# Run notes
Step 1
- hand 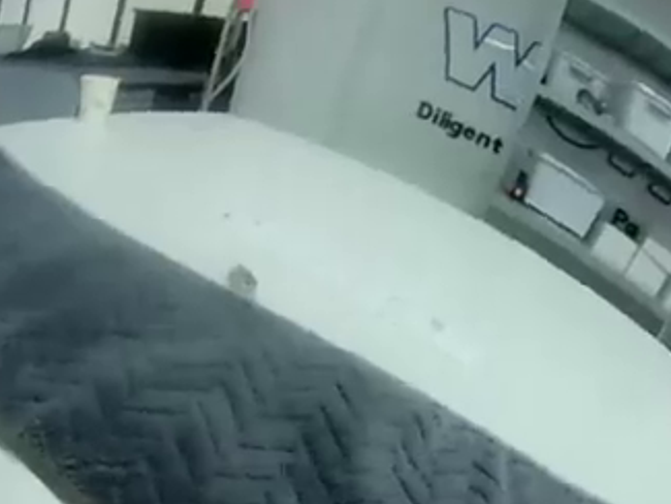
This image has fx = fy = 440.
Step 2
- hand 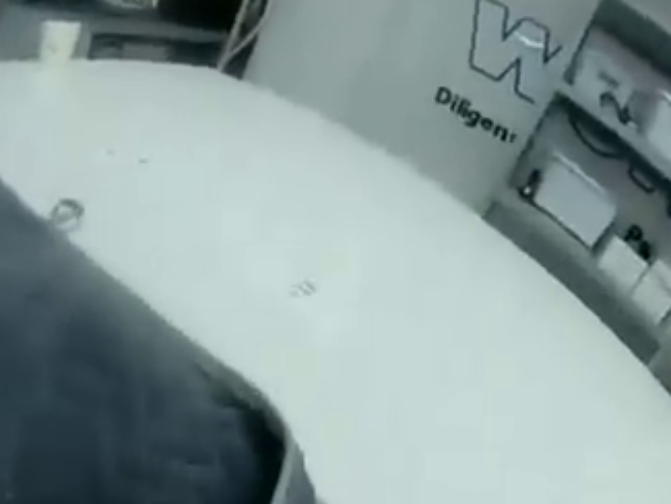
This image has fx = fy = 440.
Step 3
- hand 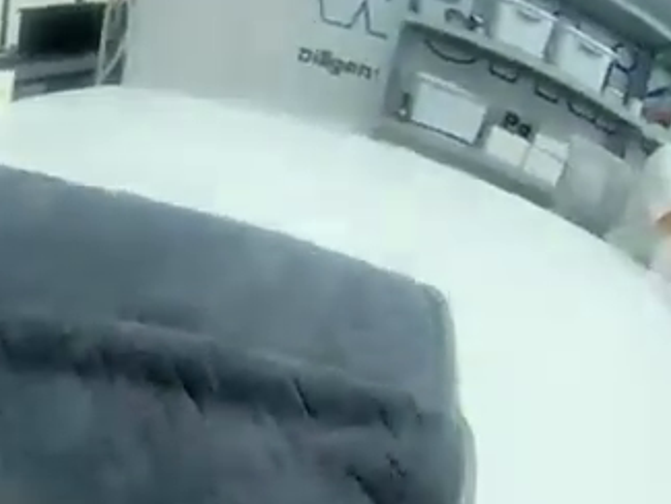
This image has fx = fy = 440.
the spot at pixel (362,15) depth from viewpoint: 242.1cm.
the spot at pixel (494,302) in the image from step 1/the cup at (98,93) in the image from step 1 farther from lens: The cup at (98,93) in the image from step 1.
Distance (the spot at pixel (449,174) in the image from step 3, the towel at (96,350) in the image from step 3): 87.2cm.
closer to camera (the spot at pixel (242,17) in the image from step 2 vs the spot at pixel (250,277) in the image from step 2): The spot at pixel (250,277) in the image from step 2.
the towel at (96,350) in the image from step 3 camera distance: 18.7cm.
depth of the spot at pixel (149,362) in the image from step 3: 19.2cm.
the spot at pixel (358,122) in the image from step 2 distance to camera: 262.4cm.
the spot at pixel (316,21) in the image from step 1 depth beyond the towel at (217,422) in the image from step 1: 231.5cm.
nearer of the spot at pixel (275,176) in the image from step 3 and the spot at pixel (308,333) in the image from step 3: The spot at pixel (308,333) in the image from step 3.
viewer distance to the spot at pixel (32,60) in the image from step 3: 204.1cm.
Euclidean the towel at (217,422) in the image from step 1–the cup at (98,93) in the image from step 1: 66.1cm.
